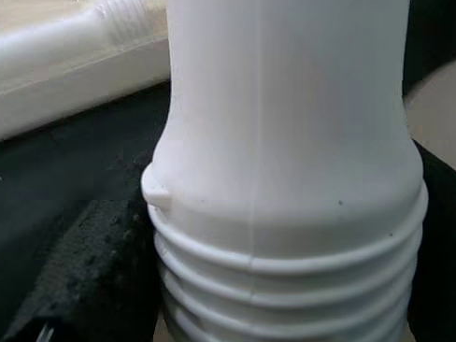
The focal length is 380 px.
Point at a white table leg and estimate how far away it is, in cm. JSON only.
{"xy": [285, 88], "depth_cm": 5.6}
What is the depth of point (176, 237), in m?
0.06
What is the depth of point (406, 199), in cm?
6.0
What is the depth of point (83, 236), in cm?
5.9
